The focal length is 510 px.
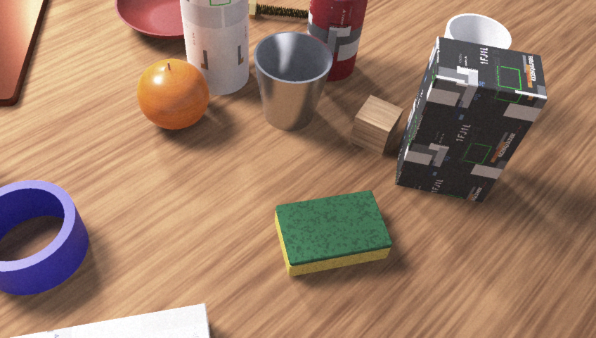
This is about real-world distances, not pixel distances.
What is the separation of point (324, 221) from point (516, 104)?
20.6 centimetres

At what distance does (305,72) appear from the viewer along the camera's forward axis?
0.612 metres

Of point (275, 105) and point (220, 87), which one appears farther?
point (220, 87)

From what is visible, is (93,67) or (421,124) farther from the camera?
(93,67)

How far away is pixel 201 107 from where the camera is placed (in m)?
0.566

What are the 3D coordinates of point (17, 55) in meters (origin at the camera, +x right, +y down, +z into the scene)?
(-0.350, -0.141, 0.635)

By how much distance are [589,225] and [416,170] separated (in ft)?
0.659

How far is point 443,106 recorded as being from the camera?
467 millimetres

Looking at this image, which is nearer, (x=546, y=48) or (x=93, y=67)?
(x=93, y=67)

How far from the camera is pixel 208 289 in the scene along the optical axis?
0.478 metres

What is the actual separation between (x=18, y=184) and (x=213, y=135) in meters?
0.208

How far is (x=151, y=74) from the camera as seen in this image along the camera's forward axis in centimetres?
54.8

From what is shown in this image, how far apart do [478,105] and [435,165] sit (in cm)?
9.2

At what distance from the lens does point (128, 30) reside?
699mm

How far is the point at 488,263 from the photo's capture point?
20.37 inches

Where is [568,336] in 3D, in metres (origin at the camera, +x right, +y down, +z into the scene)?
(0.254, 0.156, 0.476)

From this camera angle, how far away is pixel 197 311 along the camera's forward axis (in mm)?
424

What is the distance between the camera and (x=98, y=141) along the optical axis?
57.7cm

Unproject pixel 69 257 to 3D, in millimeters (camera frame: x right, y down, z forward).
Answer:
(-207, 80, 462)

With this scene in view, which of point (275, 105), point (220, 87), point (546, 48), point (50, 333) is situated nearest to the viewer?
point (50, 333)

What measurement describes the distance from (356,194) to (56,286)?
0.982ft

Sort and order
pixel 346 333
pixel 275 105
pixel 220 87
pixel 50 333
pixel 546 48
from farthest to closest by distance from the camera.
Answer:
pixel 546 48 → pixel 220 87 → pixel 275 105 → pixel 346 333 → pixel 50 333

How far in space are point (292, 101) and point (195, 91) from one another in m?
0.106
